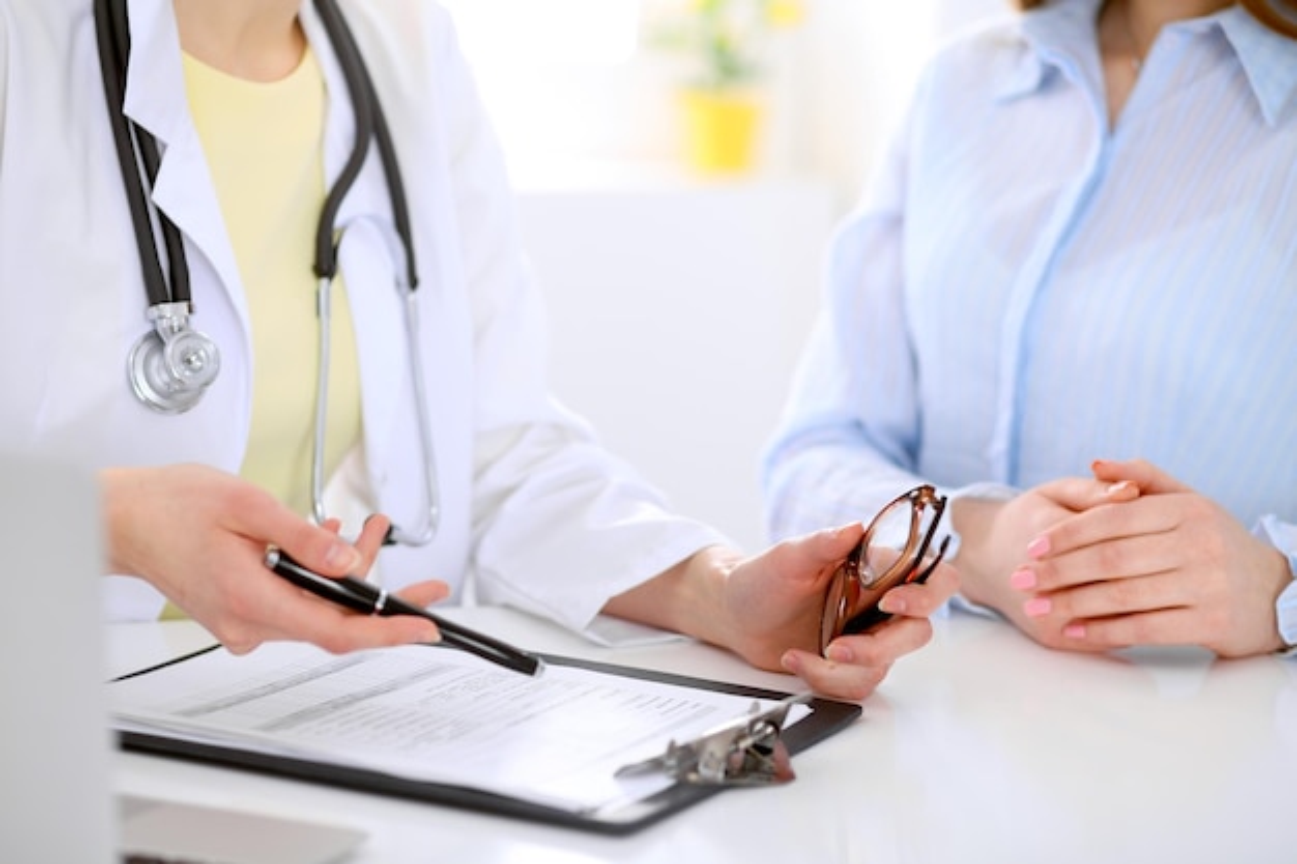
Camera-wise, the stethoscope chest piece @ (173,361) or the printed form @ (431,717), which is closer?
Answer:
printed form
Could you estimate how far the eyeglasses @ (883,562) is from the camera? Report lengths in inches.
Answer:
47.4
How wide should I open the fingers to get around the stethoscope chest piece @ (173,361)? Report lengths in inches.
Answer:
1.8
